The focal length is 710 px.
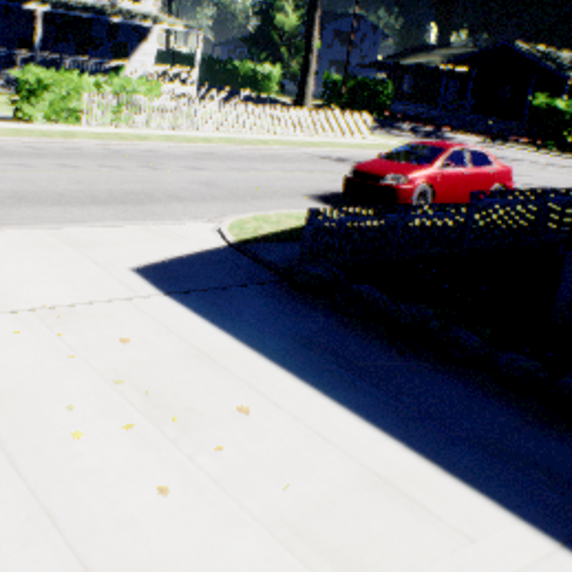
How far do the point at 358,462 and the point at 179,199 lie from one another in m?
9.79

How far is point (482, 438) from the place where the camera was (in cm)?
685

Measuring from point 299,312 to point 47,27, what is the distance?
120 feet

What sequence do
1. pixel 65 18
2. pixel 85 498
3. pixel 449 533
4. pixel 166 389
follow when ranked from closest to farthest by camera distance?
pixel 85 498
pixel 449 533
pixel 166 389
pixel 65 18

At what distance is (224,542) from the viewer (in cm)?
478

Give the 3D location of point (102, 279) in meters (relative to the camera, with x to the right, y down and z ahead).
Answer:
(-2.47, -0.12, 9.21)

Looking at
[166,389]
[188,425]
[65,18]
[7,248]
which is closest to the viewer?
[188,425]

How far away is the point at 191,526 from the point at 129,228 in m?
7.78

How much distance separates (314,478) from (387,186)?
11380mm

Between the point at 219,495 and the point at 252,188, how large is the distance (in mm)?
12817

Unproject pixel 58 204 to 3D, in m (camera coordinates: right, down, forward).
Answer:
(-4.32, -1.57, 12.81)

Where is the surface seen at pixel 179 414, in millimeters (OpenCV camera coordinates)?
(-965, 1101, 6263)

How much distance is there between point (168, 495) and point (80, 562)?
2.97 ft

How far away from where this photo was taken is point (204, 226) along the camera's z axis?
12.9m

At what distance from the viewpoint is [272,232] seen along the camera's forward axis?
42.1 ft

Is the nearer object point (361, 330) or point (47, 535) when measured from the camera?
point (47, 535)

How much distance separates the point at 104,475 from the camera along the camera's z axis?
521 centimetres

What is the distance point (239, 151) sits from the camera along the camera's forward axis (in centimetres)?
2412

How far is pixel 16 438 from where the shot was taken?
5443 mm

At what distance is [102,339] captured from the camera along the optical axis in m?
7.47

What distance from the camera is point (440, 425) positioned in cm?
695

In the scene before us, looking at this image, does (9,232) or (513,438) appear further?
(9,232)

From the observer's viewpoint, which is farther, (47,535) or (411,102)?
(411,102)
